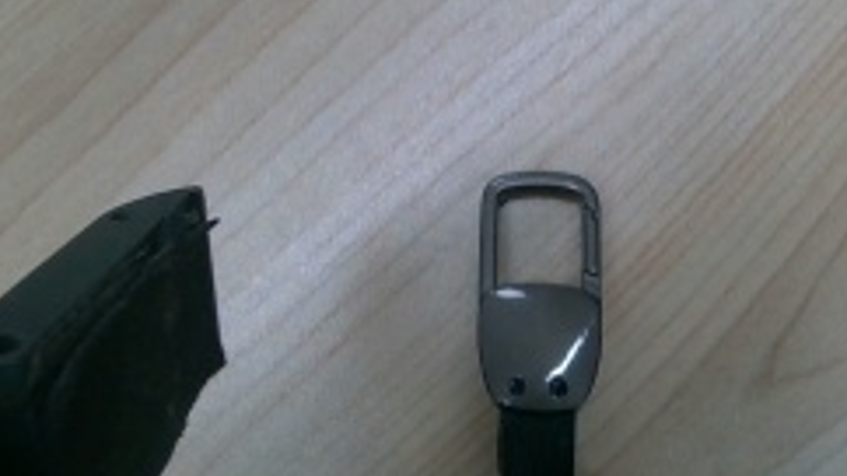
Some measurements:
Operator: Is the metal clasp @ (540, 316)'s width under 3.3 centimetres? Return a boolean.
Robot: True
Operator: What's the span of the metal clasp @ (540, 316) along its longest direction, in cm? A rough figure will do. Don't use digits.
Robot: Four centimetres.
